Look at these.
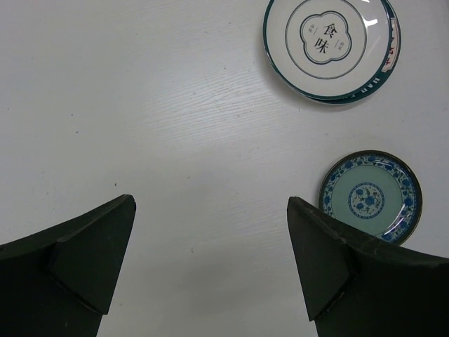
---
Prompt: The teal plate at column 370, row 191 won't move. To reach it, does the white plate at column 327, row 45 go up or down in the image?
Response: down

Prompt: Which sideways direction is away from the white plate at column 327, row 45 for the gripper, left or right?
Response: left

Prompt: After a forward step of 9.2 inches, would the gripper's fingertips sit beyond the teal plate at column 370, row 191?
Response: Yep

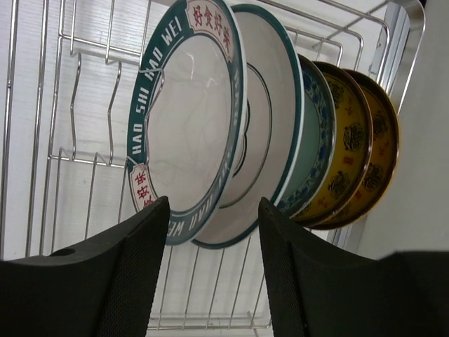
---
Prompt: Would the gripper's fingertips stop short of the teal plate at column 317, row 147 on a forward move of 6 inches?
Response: Nope

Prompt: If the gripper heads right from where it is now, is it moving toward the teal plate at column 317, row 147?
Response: Yep

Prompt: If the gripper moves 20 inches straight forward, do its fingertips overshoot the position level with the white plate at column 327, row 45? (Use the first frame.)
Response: Yep

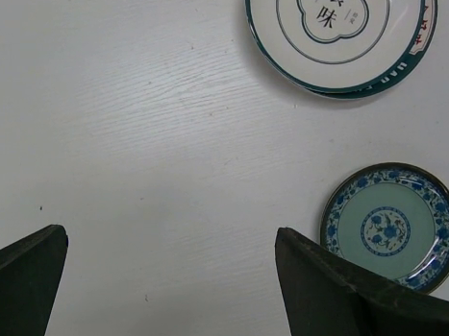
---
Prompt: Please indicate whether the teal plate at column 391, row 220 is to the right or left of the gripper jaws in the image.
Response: right

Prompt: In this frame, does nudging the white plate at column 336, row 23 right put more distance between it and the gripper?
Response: Yep

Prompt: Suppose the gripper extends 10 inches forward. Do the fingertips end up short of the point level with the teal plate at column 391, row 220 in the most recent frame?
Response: Nope

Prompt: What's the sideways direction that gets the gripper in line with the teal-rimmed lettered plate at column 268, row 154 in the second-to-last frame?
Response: right

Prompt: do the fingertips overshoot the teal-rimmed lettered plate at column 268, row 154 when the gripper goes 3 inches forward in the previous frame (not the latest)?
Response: Yep

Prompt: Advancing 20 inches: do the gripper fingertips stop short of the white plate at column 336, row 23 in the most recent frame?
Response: Nope

